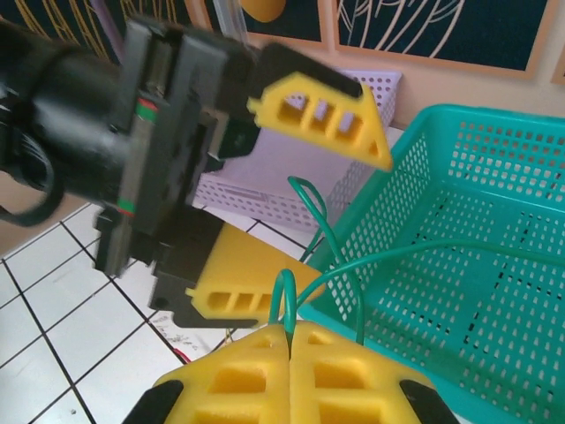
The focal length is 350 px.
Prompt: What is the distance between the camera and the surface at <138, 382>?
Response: 15 inches

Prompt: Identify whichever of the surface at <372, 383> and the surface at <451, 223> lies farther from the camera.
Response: the surface at <451, 223>

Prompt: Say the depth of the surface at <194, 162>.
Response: 6 inches

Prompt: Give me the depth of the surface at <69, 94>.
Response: 5 inches

